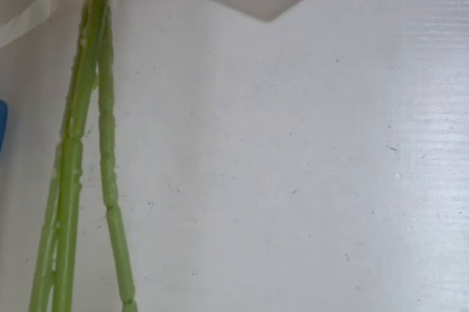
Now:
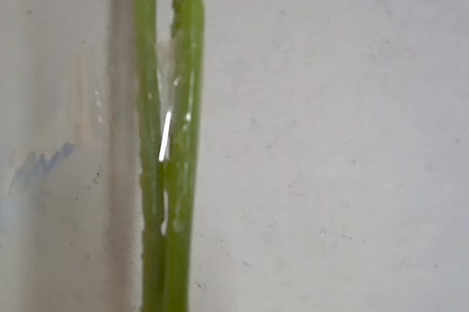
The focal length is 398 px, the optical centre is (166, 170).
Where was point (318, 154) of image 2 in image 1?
[224, 133]
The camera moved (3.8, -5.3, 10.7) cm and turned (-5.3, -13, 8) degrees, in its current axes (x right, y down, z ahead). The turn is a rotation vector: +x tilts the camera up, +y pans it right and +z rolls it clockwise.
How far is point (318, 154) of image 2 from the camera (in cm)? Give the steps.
Match in image 1: (224, 133)
Lens distortion: small
Corrected for the turn = (224, 133) rotated by (5.3, 13, -8) degrees = (313, 77)
Disparity in y = 77 - 154 = -77 px
Pixels from centre = 77 - 170 = -93 px
Depth = (focal length × move down - pixels from centre × move ahead) / disparity = (398 × (-5.3) - (-93) × 10.7) / (-77) = (-2109.4 - (-995.1)) / (-77) = -1114.3 / (-77) = 14.5 cm
